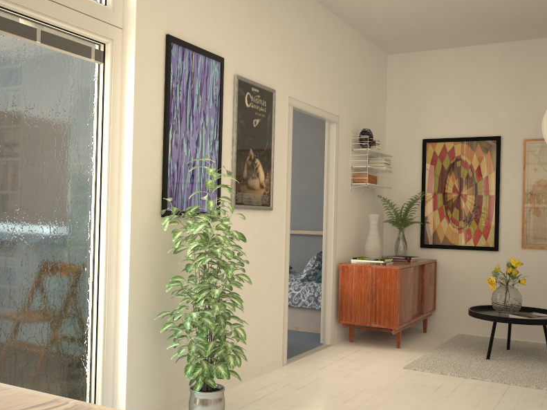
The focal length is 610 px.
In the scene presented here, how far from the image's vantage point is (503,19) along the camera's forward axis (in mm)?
5342

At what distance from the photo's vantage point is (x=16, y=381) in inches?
106

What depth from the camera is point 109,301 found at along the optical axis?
3135mm

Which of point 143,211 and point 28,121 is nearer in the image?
point 28,121

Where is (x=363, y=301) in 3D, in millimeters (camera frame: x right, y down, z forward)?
(781, 835, 5304)

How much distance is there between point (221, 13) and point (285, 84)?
908 millimetres

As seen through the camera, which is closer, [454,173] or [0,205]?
[0,205]

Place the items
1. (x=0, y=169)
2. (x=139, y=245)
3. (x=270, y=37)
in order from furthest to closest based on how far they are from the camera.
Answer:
(x=270, y=37), (x=139, y=245), (x=0, y=169)

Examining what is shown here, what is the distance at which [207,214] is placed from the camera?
3.21m

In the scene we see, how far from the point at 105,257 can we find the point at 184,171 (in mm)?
688

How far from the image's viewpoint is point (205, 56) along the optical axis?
367cm

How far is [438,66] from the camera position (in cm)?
635

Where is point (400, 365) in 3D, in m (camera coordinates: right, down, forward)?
(0.98, 1.24, 4.70)

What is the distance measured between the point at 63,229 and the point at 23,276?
11.7 inches

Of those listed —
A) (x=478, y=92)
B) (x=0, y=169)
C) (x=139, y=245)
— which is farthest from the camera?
(x=478, y=92)

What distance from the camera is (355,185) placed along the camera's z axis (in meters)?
5.85

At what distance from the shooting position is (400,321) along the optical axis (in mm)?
5211

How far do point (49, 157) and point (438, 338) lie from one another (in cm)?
423

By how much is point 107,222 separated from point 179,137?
2.15ft

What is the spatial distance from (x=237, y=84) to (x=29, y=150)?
159cm

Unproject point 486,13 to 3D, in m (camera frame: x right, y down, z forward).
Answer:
(1.81, -1.63, 5.22)

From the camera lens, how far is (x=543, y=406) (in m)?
3.71
